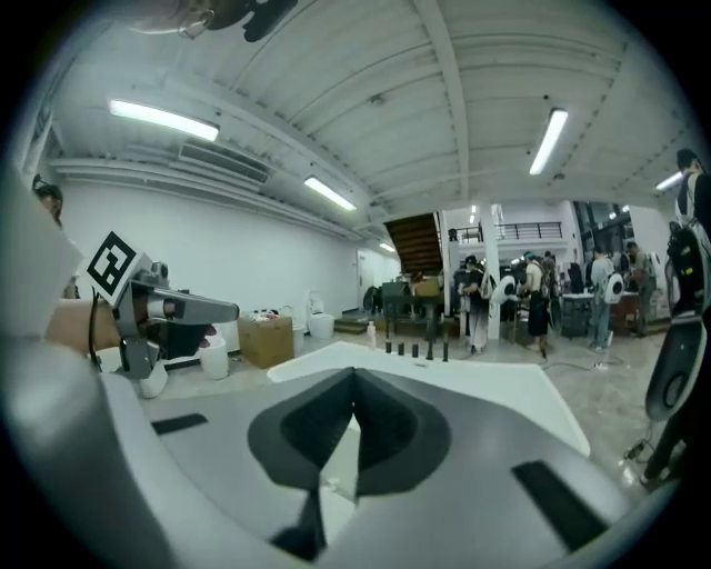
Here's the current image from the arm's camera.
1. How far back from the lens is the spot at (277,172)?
220.5 centimeters
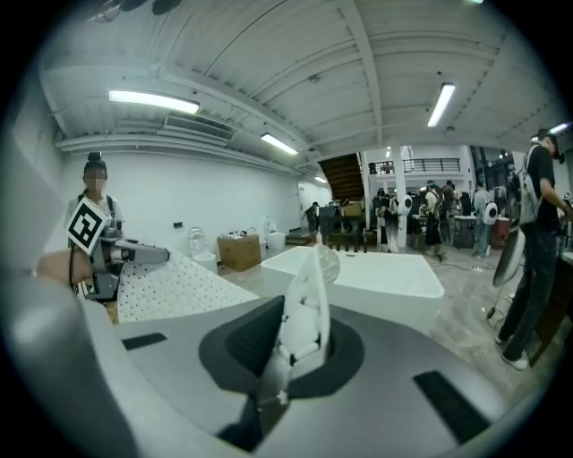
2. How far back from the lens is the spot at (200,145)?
209.6 centimeters
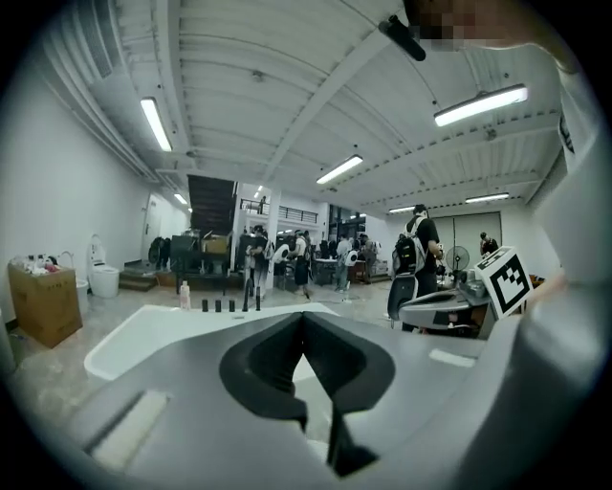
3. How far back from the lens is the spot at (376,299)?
323.8 centimeters
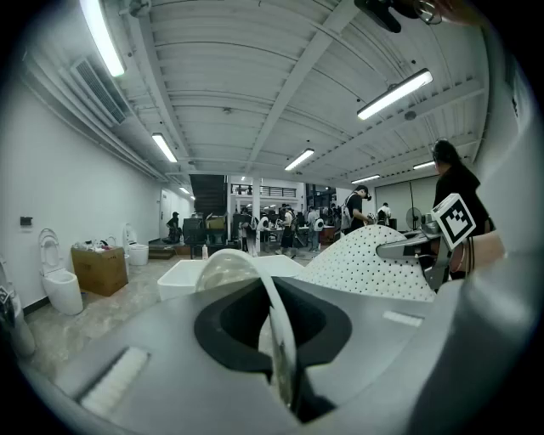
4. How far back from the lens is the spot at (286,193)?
596.7 centimeters
